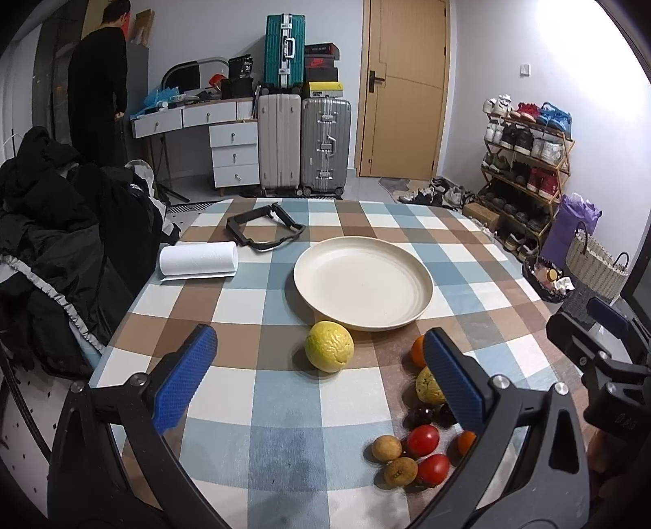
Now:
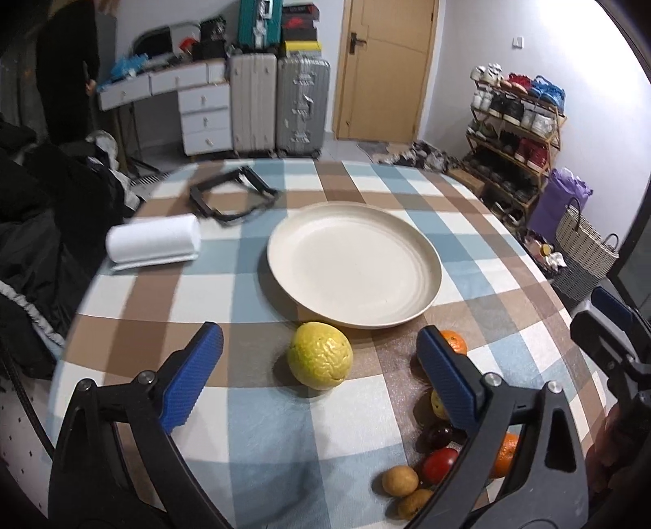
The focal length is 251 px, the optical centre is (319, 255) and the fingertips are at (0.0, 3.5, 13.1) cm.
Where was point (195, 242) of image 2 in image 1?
[235, 263]
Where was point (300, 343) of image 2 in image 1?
[314, 333]
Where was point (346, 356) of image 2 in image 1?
[347, 344]
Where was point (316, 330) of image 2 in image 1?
[326, 325]
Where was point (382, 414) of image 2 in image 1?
[376, 396]
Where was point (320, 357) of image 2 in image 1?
[328, 342]
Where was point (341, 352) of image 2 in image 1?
[344, 341]
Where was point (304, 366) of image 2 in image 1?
[316, 349]
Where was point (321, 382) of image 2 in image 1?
[327, 363]
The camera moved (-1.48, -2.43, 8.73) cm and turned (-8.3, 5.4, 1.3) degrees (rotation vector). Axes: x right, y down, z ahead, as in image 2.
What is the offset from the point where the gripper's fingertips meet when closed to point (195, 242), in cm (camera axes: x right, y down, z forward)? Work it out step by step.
Match in image 1: (235, 263)
Lens distortion: too large to triangulate
Depth by eye ≈ 32.6 cm
Right of the camera ≈ -17.5 cm
Down from the camera ≈ -1.8 cm
From the fingertips = (right, down, depth) − fingertips = (-17.5, -1.8, 32.6) − (0.0, 3.5, 13.1) = (-17.5, -5.3, 19.5) cm
Between the fingers? no
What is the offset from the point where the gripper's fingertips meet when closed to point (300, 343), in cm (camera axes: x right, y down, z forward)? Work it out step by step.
Match in image 1: (314, 333)
Lens distortion: small
Without the rotation = (314, 333) rotated by (8.3, -5.4, -1.3) degrees = (292, 295)
Parallax in y = 295 − 343 = -48 px
Pixels from centre = 295 − 255 = 40 px
Depth = (focal length × move down − pixels from centre × move ahead) / parallax = (251 × (-2.43) − 40 × 8.73) / (-48) = (-609.93 − 349.2) / (-48) = -959.13 / (-48) = 20.0 cm
Right of the camera ≈ -1.6 cm
Down from the camera ≈ 7.3 cm
From the fingertips = (right, down, depth) − fingertips = (-1.6, 7.3, 20.0) − (0.0, 3.5, 13.1) = (-1.6, 3.8, 6.9) cm
Between the fingers? no
